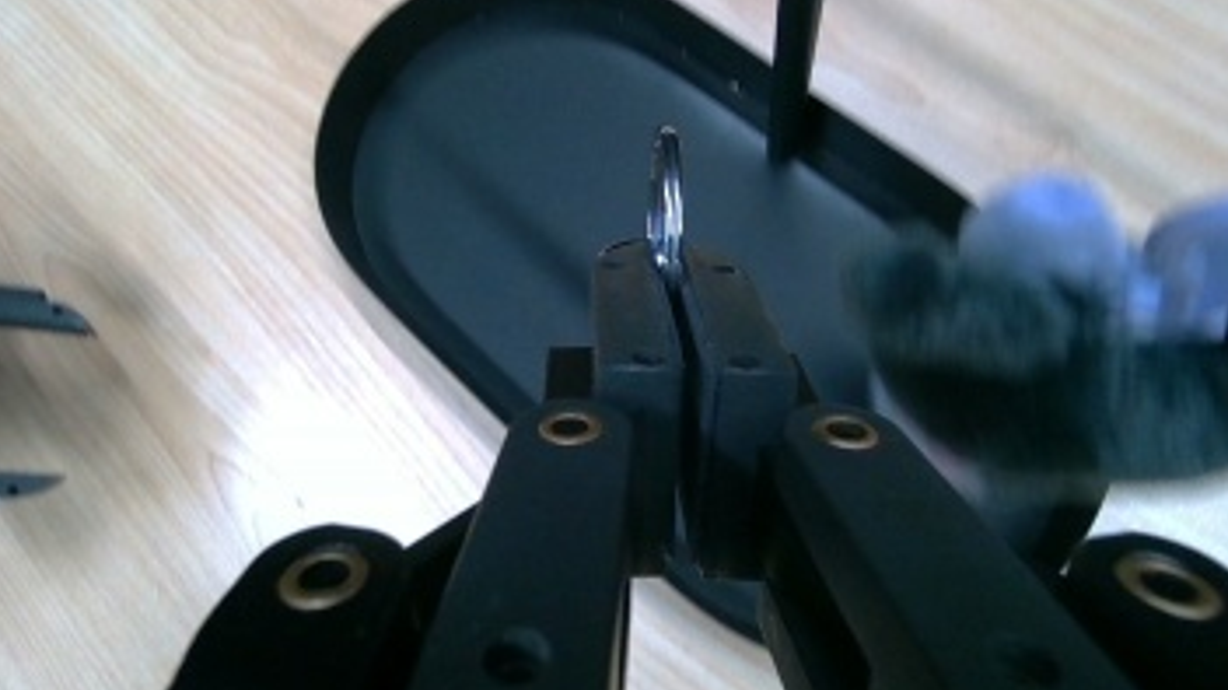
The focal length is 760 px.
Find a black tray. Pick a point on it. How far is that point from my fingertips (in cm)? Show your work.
Where the fingertips would meet: at (659, 342), depth ≈ 11.2 cm
Black tray: at (512, 85), depth ≈ 31.5 cm
Forward = object depth − fingertip depth = 31.5 − 11.2 = 20.3 cm
Right of the fingertips ≈ -4.5 cm
Down from the fingertips ≈ -9.1 cm
Straight-line distance = √(forward² + right² + down²) = √(20.3² + (-4.5)² + (-9.1)²) = 22.7 cm
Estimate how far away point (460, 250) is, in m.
0.298
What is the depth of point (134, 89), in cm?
35.3
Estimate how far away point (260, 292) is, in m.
0.310
